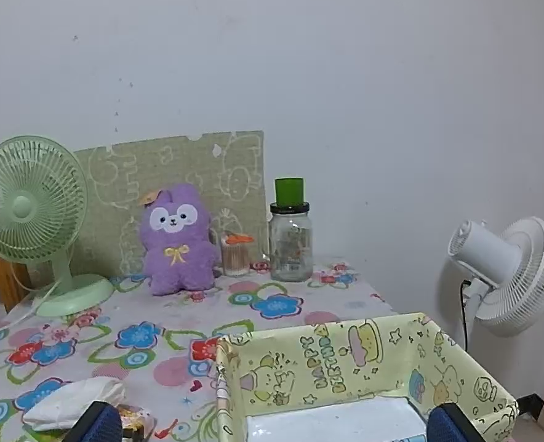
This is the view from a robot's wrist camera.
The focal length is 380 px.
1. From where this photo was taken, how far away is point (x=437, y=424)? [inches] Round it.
4
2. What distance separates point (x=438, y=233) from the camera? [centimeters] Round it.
89
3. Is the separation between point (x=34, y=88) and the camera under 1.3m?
Yep
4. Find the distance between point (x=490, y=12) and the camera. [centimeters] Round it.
79
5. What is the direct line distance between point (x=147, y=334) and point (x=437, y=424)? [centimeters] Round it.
50
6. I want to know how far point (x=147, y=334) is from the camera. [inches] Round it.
21
